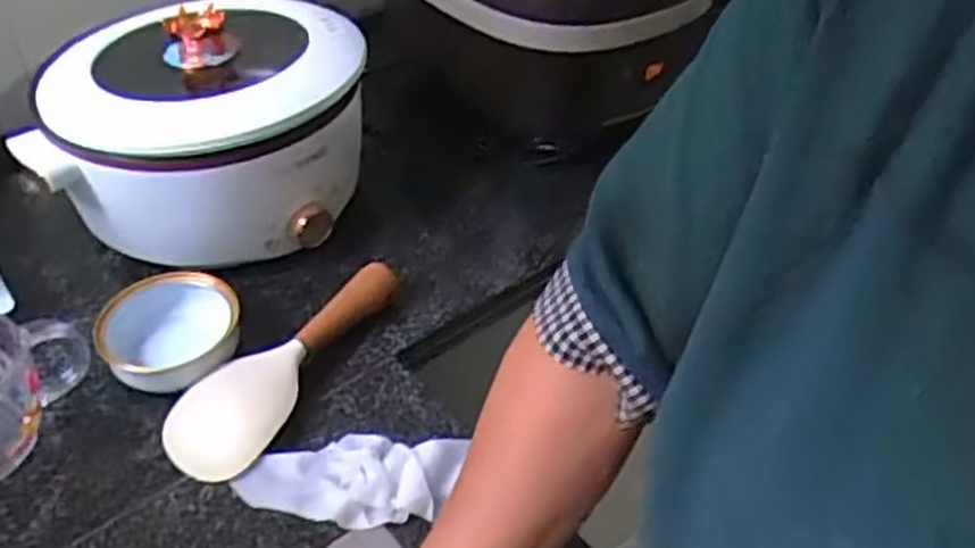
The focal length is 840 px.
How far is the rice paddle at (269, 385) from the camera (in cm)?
61.9
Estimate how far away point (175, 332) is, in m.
0.598
